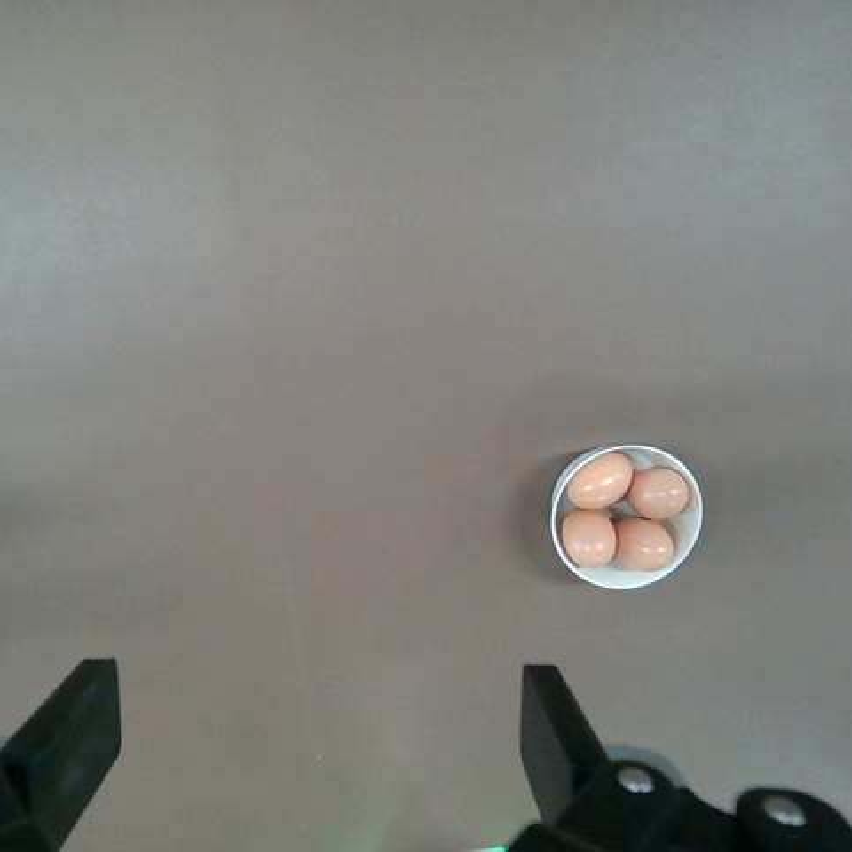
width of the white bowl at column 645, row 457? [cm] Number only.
11.6
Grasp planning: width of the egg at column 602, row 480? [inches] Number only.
1.5
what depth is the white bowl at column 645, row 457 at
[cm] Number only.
55.0
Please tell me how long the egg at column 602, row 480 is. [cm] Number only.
5.7
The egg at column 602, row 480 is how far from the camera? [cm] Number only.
53.0
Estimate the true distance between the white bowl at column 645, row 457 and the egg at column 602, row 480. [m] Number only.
0.049
